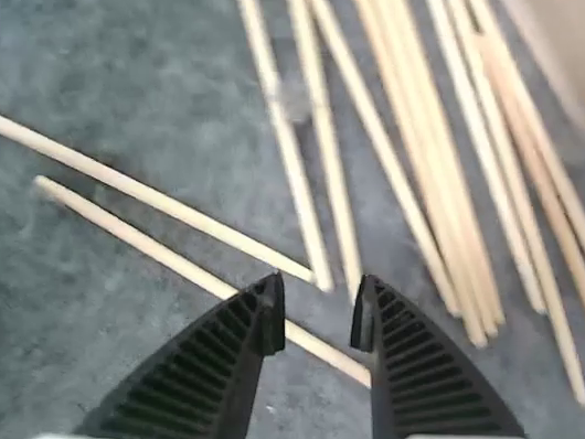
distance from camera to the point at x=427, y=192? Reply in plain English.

The point at x=427, y=192 sits about 0.187 metres away.

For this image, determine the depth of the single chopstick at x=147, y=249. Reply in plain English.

Around 0.187 metres.

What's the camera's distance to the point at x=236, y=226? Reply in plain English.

0.189 metres.

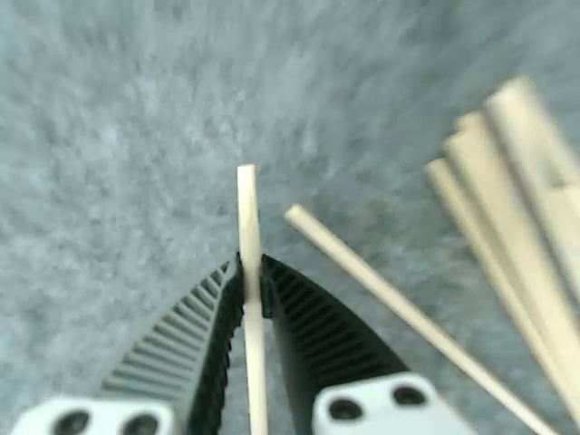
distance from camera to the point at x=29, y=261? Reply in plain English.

The point at x=29, y=261 sits about 0.136 metres away.

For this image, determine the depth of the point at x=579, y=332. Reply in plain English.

Around 0.153 metres.

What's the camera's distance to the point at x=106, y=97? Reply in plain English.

0.122 metres.

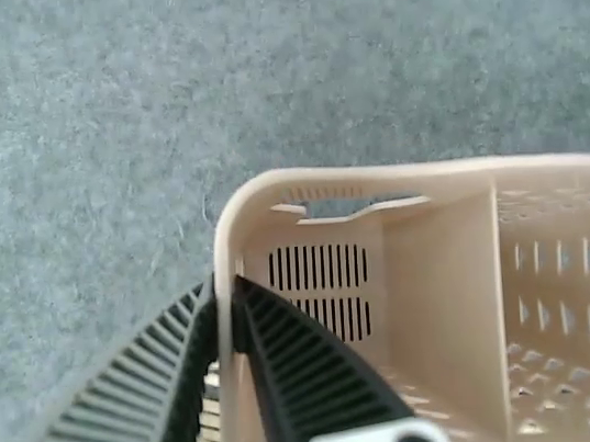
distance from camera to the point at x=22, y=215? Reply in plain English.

The point at x=22, y=215 sits about 0.229 metres away.

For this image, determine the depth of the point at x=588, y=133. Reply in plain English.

Around 0.263 metres.

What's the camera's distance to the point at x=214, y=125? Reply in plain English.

0.241 metres.

